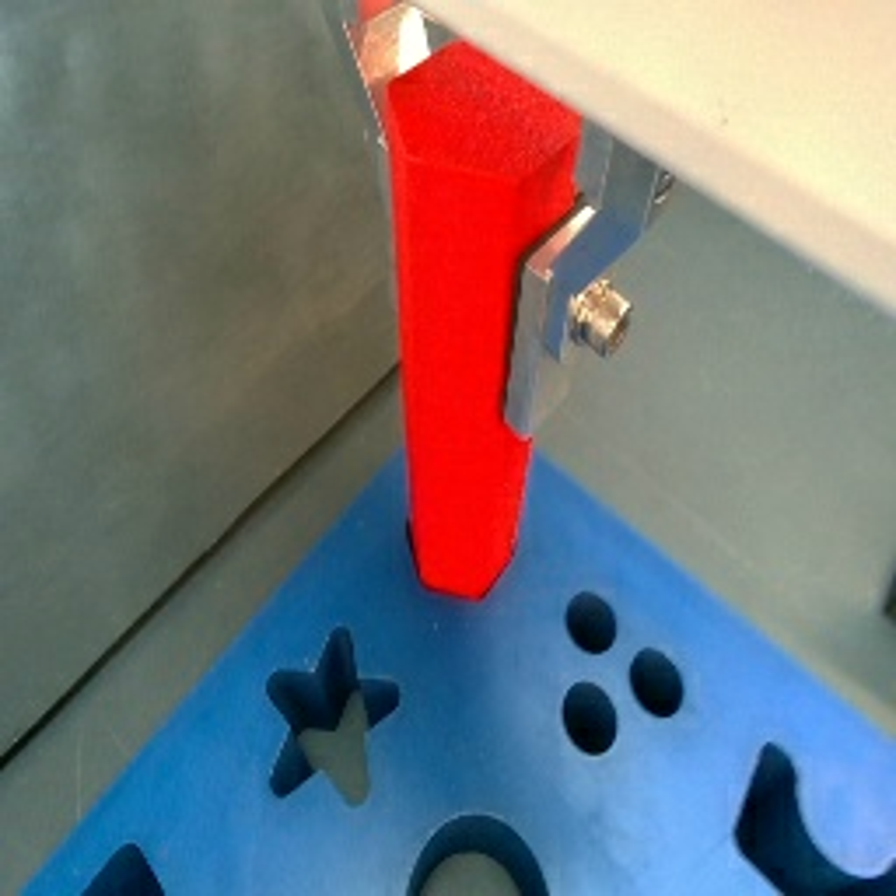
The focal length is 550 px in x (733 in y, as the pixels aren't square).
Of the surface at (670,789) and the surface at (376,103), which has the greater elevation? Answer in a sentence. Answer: It's the surface at (376,103).
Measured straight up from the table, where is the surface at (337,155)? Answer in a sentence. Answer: Its height is 7.6 cm.
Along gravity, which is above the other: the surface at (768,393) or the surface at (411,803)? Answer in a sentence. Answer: The surface at (411,803) is higher.
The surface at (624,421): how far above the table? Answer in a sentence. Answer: Its height is 0.0 cm.
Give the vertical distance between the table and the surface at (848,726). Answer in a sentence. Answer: It's 5.0 cm up.
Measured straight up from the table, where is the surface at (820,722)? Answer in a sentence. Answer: Its height is 5.0 cm.
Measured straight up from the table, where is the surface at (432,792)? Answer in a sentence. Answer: Its height is 4.9 cm.
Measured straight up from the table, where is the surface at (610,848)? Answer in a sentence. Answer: Its height is 5.0 cm.
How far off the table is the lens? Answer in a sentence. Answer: It's 23.5 cm up.
